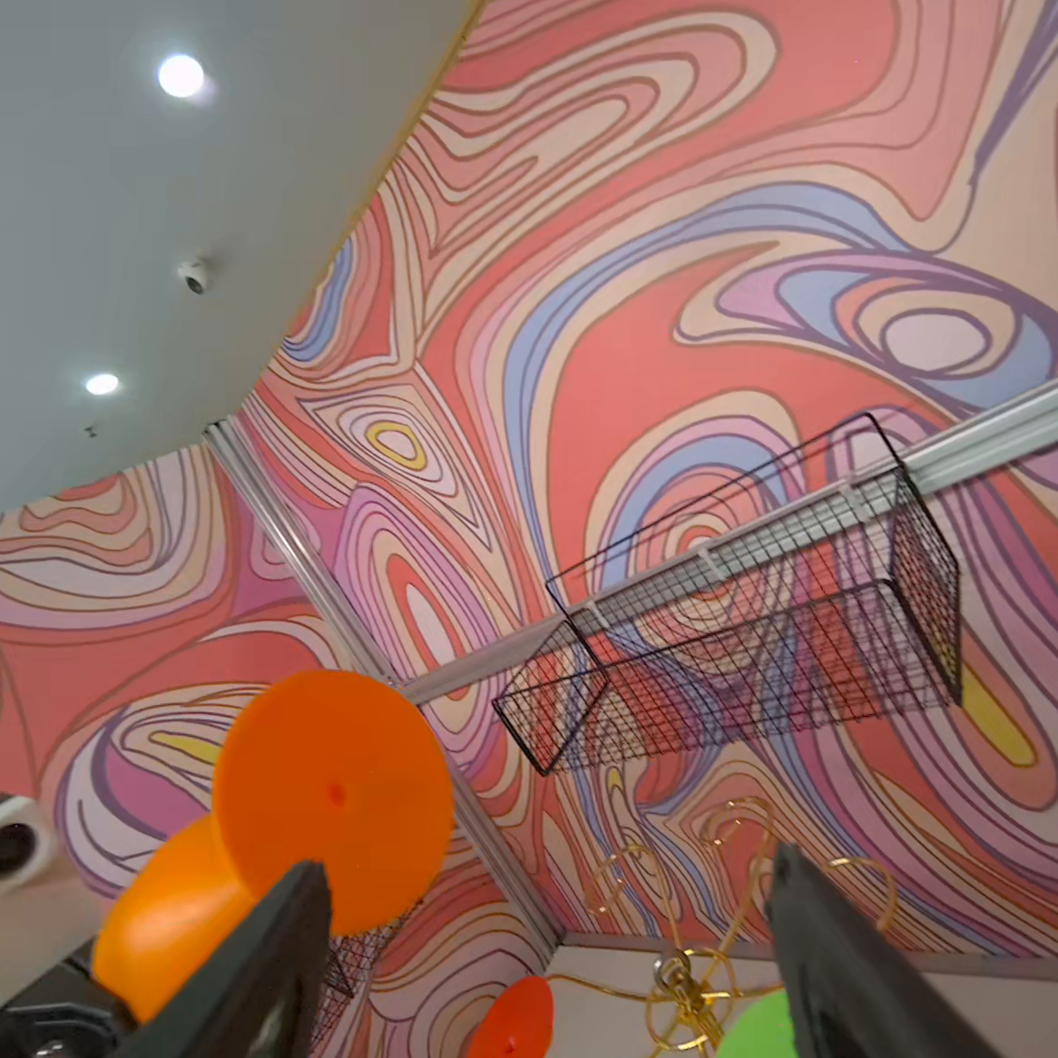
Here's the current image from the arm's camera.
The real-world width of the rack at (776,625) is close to 9.9 inches.
